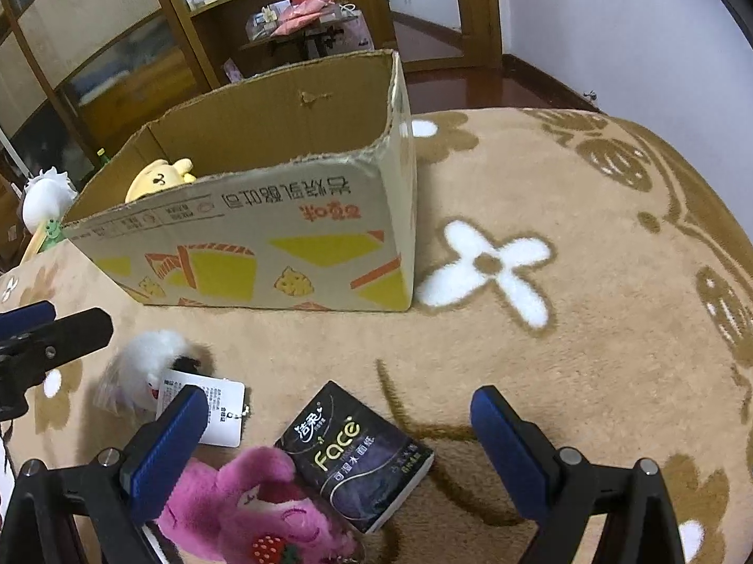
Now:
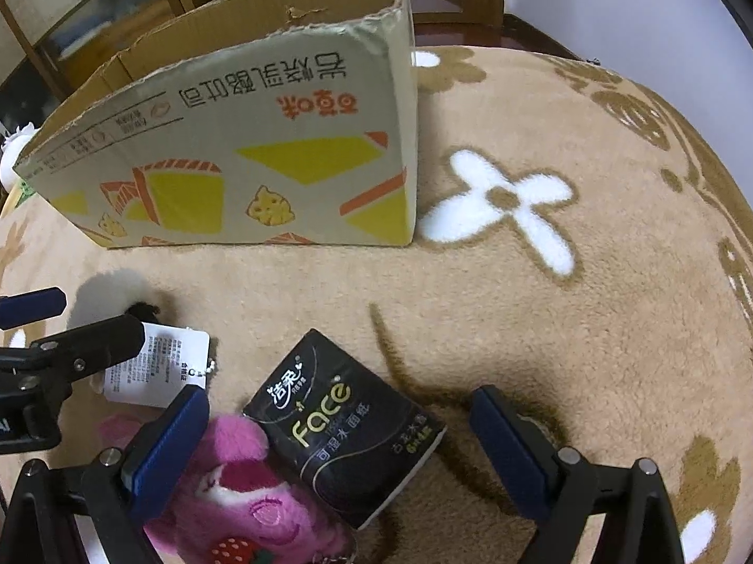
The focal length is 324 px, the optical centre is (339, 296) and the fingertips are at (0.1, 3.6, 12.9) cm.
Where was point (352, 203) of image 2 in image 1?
[360, 280]
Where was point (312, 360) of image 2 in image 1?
[330, 404]
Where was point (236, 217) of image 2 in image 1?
[265, 288]
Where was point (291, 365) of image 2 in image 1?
[313, 409]
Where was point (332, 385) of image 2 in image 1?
[345, 423]
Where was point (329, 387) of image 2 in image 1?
[343, 425]
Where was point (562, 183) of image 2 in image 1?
[542, 243]
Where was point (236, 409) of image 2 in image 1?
[268, 443]
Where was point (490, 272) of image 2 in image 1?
[475, 329]
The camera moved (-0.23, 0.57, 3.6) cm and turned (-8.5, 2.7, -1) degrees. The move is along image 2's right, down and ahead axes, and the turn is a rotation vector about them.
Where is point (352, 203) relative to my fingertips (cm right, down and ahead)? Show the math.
Match in image 1: (360, 280)
Lens distortion: too large to triangulate
Depth ≈ 13.1 cm
Right of the camera = (x - centre x) × depth / focal length = (352 - 339) × 13.1 / 324 = 0.5 cm
Down from the camera = (y - centre y) × depth / focal length = (203 - 296) × 13.1 / 324 = -3.8 cm
Offset = (right, down, depth) - fingertips = (0.5, -3.8, 13.1) - (0.1, 3.6, 12.9) = (0.4, -7.4, 0.2) cm
Between the fingers? no
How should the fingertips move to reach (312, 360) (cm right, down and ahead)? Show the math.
Match in image 1: (330, 404)
Lens distortion: small
Without the rotation = (330, 404) rotated by (8.5, -2.7, 1) degrees = (314, 353)
Shift in y = 353 - 360 = -7 px, too small to triangulate
Depth ≈ 11.8 cm
Right of the camera = (x - centre x) × depth / focal length = (312 - 339) × 11.8 / 324 = -1.0 cm
Down from the camera = (y - centre y) × depth / focal length = (360 - 296) × 11.8 / 324 = 2.3 cm
Offset = (right, down, depth) - fingertips = (-1.0, 2.3, 11.8) - (0.1, 3.6, 12.9) = (-1.1, -1.3, -1.1) cm
Between the fingers? maybe
